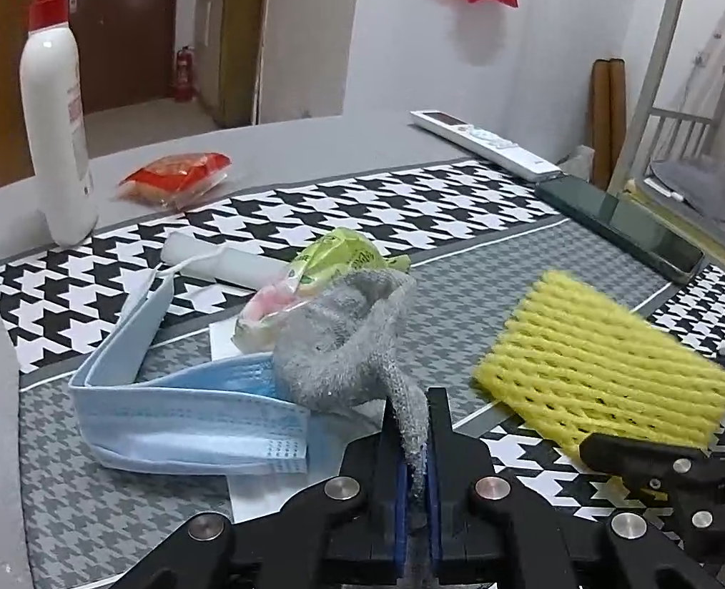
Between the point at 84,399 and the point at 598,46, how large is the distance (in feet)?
7.724

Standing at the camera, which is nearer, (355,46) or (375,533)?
(375,533)

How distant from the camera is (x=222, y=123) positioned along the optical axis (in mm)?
2620

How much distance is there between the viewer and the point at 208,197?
319 mm

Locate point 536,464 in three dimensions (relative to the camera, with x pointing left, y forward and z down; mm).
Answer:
(-72, 166, 72)

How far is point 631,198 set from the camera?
121.4 cm

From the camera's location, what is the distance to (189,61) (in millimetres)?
2990

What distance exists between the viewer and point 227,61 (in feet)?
7.695

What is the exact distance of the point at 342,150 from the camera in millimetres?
416

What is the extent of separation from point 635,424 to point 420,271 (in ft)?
0.506

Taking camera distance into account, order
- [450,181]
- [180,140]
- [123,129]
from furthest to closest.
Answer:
[123,129]
[180,140]
[450,181]

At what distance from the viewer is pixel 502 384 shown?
0.616 feet

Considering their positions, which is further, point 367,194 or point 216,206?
point 367,194

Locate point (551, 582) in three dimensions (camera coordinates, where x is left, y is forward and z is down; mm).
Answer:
(-27, 51, 44)

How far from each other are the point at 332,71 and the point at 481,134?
1.050m

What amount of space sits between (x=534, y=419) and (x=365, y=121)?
0.420m

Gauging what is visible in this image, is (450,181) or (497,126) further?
(497,126)

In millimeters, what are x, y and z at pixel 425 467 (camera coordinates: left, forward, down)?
(-13, 92, 38)

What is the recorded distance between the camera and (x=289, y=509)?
7.4 cm

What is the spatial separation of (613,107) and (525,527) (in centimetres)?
240.5

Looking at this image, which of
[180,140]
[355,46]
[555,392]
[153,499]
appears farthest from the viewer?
[355,46]

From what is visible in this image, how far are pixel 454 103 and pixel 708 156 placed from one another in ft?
3.876

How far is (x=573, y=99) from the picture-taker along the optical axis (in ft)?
5.993
